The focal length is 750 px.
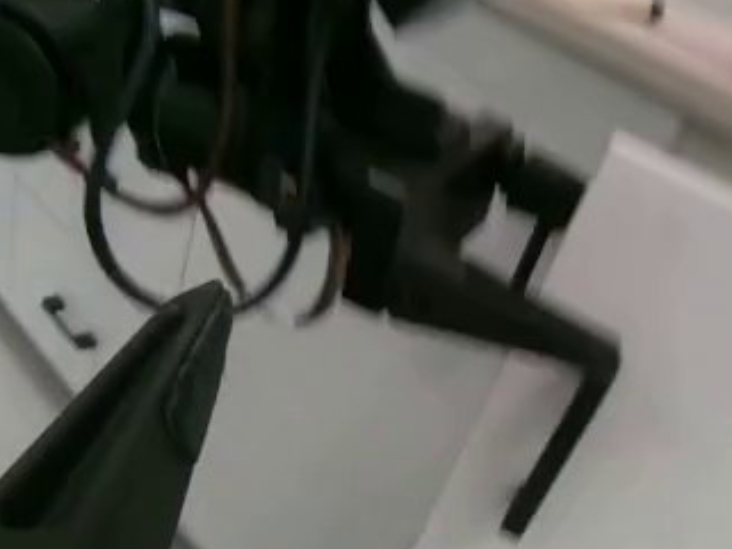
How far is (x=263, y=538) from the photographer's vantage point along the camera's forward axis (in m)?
0.727

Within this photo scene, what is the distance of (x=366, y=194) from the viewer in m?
0.220

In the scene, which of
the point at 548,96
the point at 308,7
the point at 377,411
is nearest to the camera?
the point at 308,7

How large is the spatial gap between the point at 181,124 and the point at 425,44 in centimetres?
28.3

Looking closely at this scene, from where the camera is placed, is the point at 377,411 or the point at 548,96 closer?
the point at 548,96

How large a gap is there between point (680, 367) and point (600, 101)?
19.2 cm

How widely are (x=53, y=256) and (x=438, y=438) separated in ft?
2.076

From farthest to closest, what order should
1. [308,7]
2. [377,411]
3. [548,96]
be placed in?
[377,411], [548,96], [308,7]

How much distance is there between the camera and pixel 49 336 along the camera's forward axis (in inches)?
40.47

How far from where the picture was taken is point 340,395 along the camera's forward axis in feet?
1.988

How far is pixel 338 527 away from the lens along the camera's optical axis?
0.635m

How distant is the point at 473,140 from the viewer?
25.8cm

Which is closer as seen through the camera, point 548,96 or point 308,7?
point 308,7

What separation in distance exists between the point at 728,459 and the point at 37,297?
0.947 metres

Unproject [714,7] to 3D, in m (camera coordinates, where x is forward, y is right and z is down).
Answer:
(0.909, 0.440, -0.337)

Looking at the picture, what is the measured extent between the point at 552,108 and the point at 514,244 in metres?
0.085

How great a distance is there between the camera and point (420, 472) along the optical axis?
0.551 meters

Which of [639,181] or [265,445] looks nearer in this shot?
[639,181]

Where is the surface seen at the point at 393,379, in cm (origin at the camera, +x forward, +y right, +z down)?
(55.9, 2.2, 7.9)

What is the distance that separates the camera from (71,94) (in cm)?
23.1

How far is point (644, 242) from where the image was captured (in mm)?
250

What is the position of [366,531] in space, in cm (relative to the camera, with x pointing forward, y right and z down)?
(60.9, 0.1, 21.3)

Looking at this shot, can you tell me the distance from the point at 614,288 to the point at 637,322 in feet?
0.050
